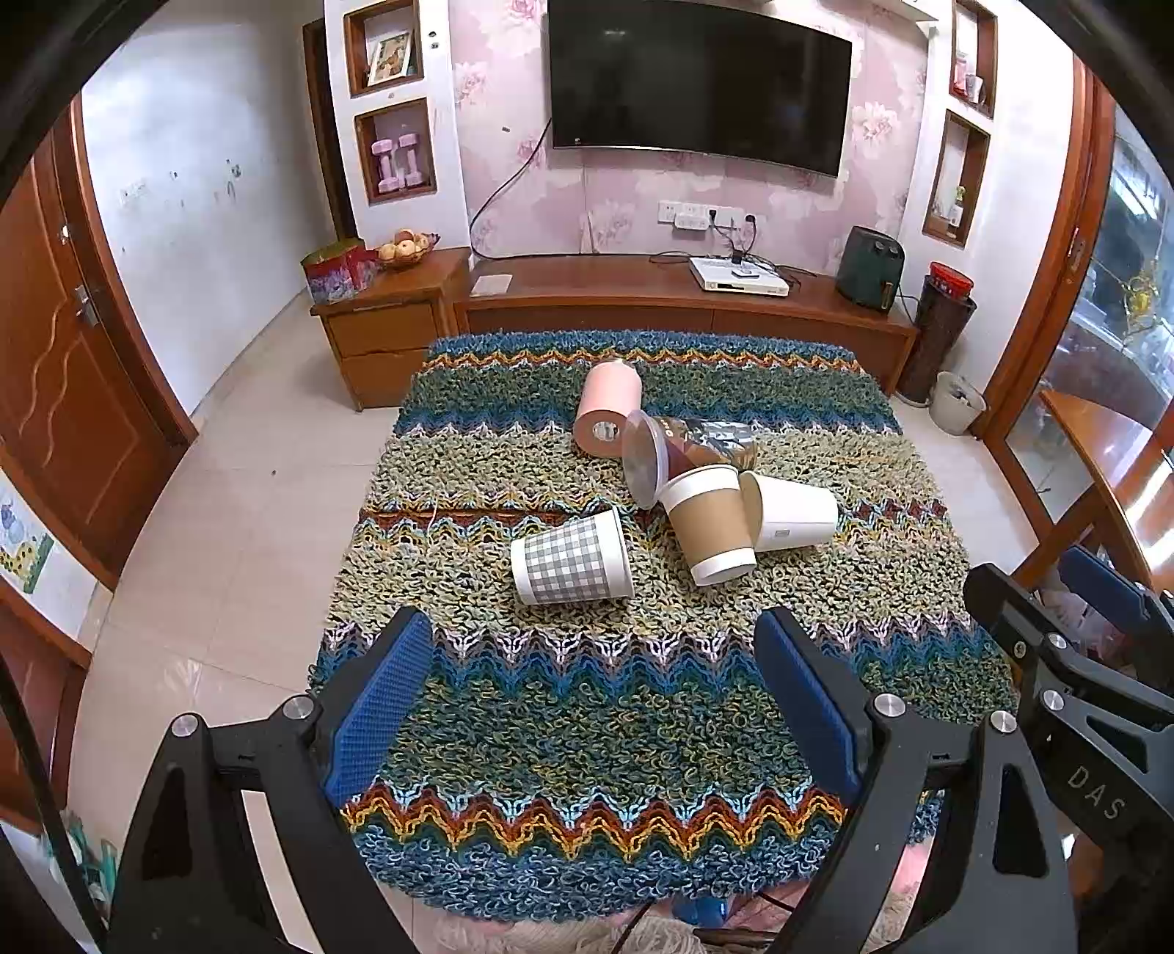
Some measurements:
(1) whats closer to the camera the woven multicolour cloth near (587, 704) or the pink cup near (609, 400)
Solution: It's the woven multicolour cloth.
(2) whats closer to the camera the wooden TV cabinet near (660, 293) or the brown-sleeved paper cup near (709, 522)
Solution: It's the brown-sleeved paper cup.
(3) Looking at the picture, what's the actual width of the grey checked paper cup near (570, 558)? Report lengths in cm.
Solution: Roughly 5.7cm.
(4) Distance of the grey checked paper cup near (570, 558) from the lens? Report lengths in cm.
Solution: 31.6cm from the camera.
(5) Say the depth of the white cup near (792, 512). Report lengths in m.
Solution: Its depth is about 0.343m.
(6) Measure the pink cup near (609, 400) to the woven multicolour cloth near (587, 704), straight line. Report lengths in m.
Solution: 0.275m or so.
